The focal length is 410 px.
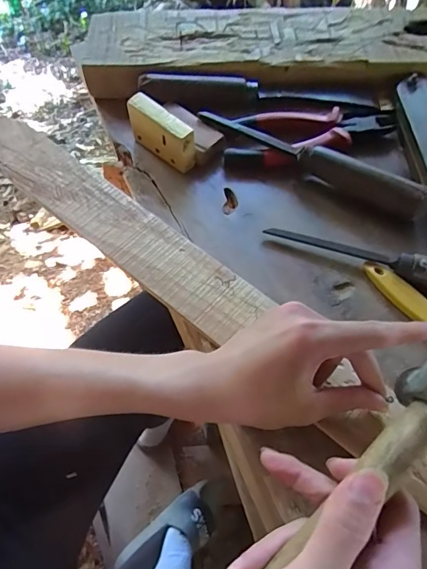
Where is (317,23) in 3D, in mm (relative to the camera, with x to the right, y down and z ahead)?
(121, -301, 521)

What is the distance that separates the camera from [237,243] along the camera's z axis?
0.40 m

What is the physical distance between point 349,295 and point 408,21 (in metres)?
0.36

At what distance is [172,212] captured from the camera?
0.42m

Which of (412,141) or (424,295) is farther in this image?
(412,141)

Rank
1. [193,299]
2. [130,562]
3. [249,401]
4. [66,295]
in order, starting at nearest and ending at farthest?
1. [249,401]
2. [193,299]
3. [130,562]
4. [66,295]

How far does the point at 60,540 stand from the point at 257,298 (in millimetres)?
386

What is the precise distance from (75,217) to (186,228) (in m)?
0.11

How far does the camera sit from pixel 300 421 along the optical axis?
28.1 centimetres

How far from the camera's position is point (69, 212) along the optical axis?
1.326 ft

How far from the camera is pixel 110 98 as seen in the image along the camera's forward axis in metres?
0.50

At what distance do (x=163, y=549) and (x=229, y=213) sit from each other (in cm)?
69.8

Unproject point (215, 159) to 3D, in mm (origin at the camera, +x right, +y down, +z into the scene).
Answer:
(1, -129, 449)

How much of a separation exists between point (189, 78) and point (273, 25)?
13.1 centimetres

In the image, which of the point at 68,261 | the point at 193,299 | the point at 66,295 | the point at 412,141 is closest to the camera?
the point at 193,299

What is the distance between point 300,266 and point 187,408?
0.17 meters

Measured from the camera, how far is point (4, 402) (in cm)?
30.5

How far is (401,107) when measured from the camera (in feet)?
1.58

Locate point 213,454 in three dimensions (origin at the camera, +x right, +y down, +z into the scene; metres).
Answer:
(-0.001, 0.415, 0.965)

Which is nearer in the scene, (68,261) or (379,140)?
(379,140)

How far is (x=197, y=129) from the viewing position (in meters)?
0.46

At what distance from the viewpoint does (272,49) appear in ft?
1.63
